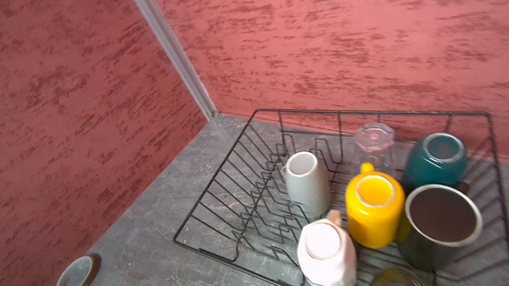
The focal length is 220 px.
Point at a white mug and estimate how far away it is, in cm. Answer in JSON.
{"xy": [327, 259], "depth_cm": 26.4}
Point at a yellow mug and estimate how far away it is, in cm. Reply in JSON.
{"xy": [375, 195], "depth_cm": 30.8}
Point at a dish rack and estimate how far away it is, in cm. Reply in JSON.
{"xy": [242, 224], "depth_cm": 49.4}
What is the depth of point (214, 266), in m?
0.450
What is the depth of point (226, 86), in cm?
71.6
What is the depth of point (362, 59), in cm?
43.6
